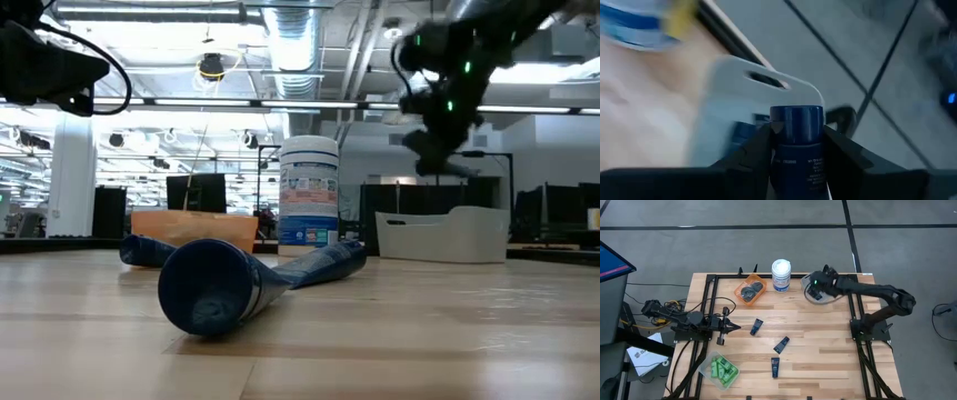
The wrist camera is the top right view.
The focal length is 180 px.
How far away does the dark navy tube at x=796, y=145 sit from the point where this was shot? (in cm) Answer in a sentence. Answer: Seen from the camera, the dark navy tube at x=796, y=145 lies at a depth of 8.5 centimeters.
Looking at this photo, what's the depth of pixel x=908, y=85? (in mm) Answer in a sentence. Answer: The camera is separated from pixel x=908, y=85 by 2399 millimeters.
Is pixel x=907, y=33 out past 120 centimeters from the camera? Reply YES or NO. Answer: YES
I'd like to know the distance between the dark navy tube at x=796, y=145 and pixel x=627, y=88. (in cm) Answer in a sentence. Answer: The estimated distance from pixel x=627, y=88 to the dark navy tube at x=796, y=145 is 22.1 centimeters.
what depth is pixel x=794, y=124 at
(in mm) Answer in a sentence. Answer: Pixel x=794, y=124 sits 86 millimeters from the camera.
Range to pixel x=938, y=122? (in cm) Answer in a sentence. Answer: From where the picture was taken, pixel x=938, y=122 is about 246.9 centimeters away.
